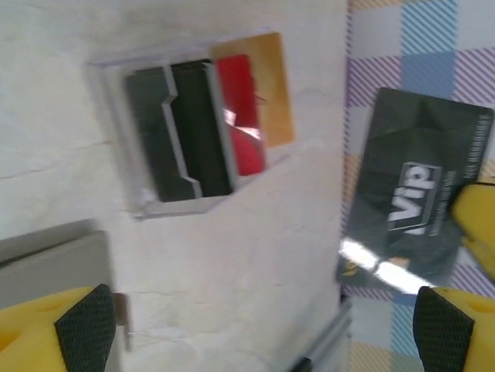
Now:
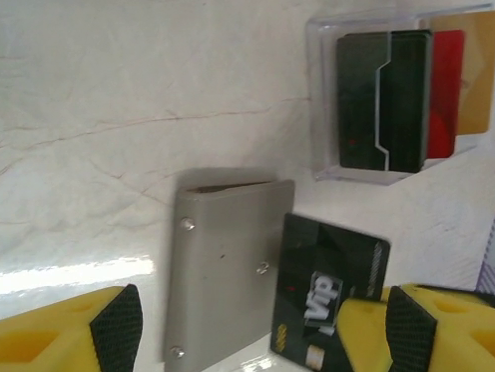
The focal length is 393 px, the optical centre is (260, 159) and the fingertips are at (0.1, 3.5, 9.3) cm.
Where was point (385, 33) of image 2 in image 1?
[162, 68]
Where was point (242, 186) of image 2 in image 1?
[34, 254]
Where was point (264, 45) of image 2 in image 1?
[34, 97]
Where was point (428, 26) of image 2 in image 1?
[208, 55]
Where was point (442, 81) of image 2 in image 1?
[237, 103]
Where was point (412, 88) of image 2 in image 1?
[205, 116]
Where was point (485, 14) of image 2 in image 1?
[266, 37]
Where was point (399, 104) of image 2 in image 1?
[197, 133]
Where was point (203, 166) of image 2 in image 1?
out of view
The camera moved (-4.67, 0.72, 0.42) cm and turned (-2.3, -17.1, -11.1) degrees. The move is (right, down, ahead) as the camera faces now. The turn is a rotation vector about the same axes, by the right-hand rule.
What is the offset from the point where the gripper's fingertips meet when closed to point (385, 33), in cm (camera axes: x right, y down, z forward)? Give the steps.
Same point in image 1: (162, 68)
Lens distortion: small
Without the rotation = (162, 68) rotated by (2.3, 17.1, 11.1) degrees = (301, 48)
Shift in x = 301 - 385 = -84 px
Pixels from centre = 301 - 260 = 41 px
Depth = (focal length * move right - pixels from centre * move ahead) / shift = (393 * (-4.67) - 41 * 0.42) / (-84) = (-1835.31 - 17.22) / (-84) = -1852.53 / (-84) = 22.1 cm
Right of the camera = (x - centre x) * depth / focal length = (385 - 260) * 22.1 / 393 = 7.0 cm
Down from the camera = (y - centre y) * depth / focal length = (33 - 159) * 22.1 / 393 = -7.1 cm
From the fingertips = (right, down, depth) - fingertips = (7.0, -7.1, 22.1) - (0.1, 3.5, 9.3) = (6.9, -10.6, 12.8) cm
Between the fingers? no
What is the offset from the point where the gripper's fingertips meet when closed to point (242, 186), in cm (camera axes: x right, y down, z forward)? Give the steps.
Same point in image 1: (34, 254)
Lens distortion: small
Without the rotation = (34, 254) rotated by (2.3, 17.1, 11.1) degrees = (161, 198)
Shift in x = 161 - 242 = -81 px
Pixels from centre = 161 - 260 = -99 px
Depth = (focal length * move right - pixels from centre * move ahead) / shift = (393 * (-4.67) - (-99) * 0.42) / (-81) = (-1835.31 - (-41.58)) / (-81) = -1793.73 / (-81) = 22.1 cm
Right of the camera = (x - centre x) * depth / focal length = (242 - 260) * 22.1 / 393 = -1.0 cm
Down from the camera = (y - centre y) * depth / focal length = (186 - 159) * 22.1 / 393 = 1.5 cm
From the fingertips = (right, down, depth) - fingertips = (-1.0, 1.5, 22.1) - (0.1, 3.5, 9.3) = (-1.1, -2.0, 12.8) cm
Between the fingers? no
